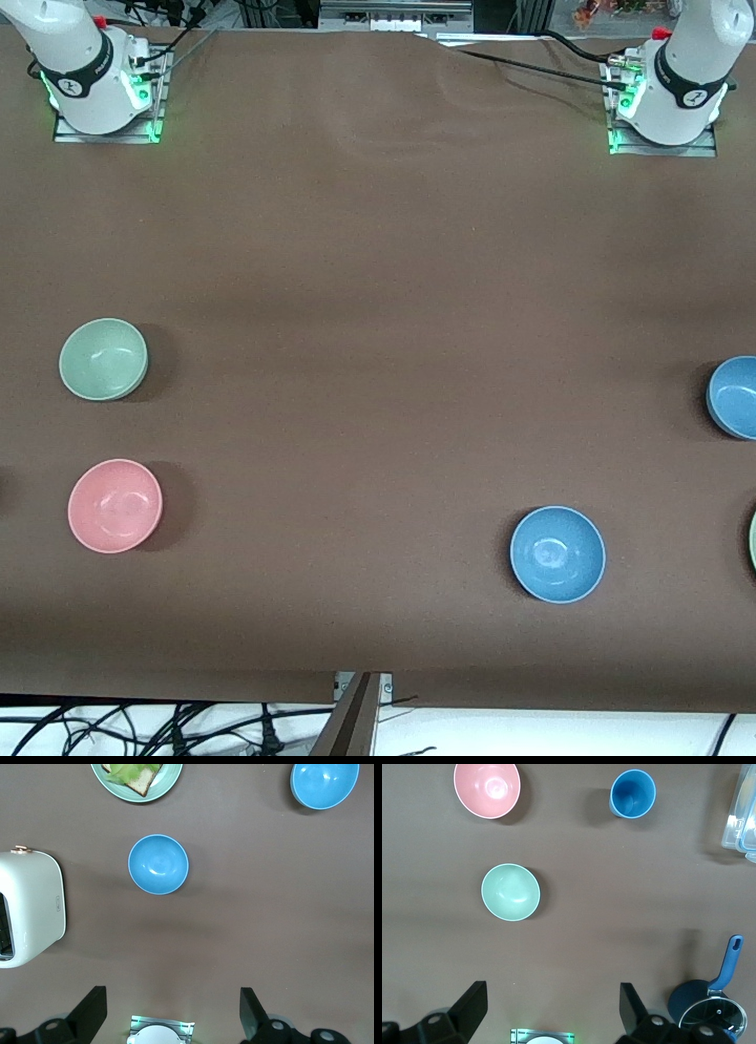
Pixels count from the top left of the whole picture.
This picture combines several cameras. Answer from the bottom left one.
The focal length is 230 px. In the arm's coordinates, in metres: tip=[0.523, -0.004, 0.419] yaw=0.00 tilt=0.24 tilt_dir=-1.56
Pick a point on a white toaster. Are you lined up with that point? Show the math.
White toaster: pixel (29, 906)
Where the gripper would land: (183, 880)
Gap right in the image ≈ -0.302 m
Gap up in the image ≈ -0.025 m
Image right, in the arm's axes = (cos(yaw), sin(yaw)) = (cos(0.00), sin(0.00)) = (1.000, 0.000)
Image up, in the arm's axes = (-sin(yaw), cos(yaw)) = (0.000, 1.000)
Move = gap right × image right + gap up × image up = -0.302 × (1.000, 0.000) + (-0.025) × (0.000, 1.000) = (-0.302, -0.025) m
Goal = tip + move = (0.523, -0.004) + (-0.302, -0.025) = (0.221, -0.029) m
Length of the move = √((-0.302)² + (-0.025)²) = 0.303 m
Lined up (within 0.02 m)? 0.303 ≥ 0.02, so no
